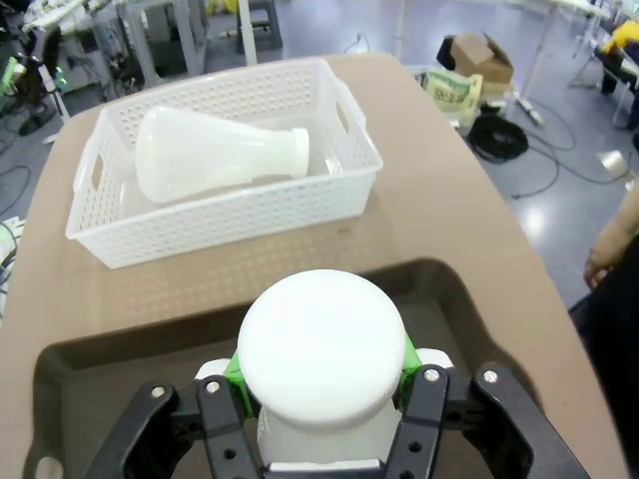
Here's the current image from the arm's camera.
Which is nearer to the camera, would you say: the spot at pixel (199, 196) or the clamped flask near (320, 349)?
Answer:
the clamped flask near (320, 349)
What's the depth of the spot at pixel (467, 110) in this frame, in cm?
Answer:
159.5 centimeters
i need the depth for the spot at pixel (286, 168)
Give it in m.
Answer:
0.358 meters
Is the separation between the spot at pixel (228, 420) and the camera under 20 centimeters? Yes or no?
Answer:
yes
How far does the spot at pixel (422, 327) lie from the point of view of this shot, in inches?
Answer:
11.4 inches
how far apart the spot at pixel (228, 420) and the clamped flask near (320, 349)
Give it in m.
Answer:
0.035 meters
